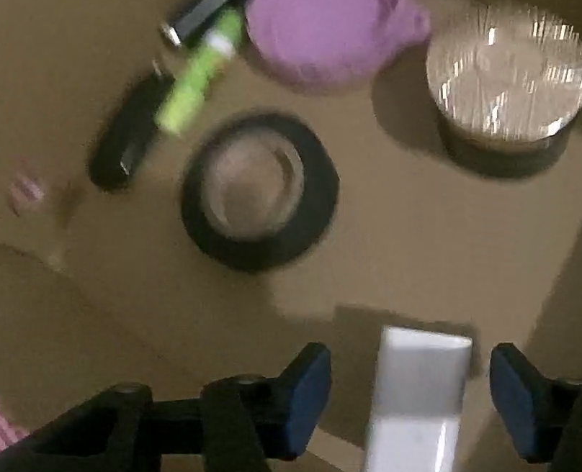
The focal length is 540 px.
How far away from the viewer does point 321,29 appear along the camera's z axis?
0.243 m

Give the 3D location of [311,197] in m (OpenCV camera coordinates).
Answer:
(0.008, -0.016, 0.225)

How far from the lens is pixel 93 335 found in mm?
210

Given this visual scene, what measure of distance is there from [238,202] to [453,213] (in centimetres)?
9.3

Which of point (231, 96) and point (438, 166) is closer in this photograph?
point (438, 166)

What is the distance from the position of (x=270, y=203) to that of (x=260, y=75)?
72 millimetres

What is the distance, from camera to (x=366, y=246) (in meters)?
0.219

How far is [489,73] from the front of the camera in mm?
178

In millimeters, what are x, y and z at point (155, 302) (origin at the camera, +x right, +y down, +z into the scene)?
(-64, 30, 245)

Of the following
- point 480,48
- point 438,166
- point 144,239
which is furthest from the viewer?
point 144,239

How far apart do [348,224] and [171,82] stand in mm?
124

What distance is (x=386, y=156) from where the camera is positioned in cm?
22.8

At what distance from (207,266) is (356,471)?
109 mm

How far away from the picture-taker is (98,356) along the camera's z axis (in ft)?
0.625

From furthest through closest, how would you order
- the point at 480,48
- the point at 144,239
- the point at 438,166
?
the point at 144,239
the point at 438,166
the point at 480,48

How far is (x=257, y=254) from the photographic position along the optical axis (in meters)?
0.221

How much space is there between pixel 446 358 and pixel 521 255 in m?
0.074

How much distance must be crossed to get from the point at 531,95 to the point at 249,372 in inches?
6.14

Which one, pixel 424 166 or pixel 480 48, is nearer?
pixel 480 48

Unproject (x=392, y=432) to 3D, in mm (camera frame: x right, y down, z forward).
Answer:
(28, 57, 147)

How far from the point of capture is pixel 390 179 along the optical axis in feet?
0.736

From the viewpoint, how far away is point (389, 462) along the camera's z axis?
0.146 meters

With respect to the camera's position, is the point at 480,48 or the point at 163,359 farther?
the point at 163,359
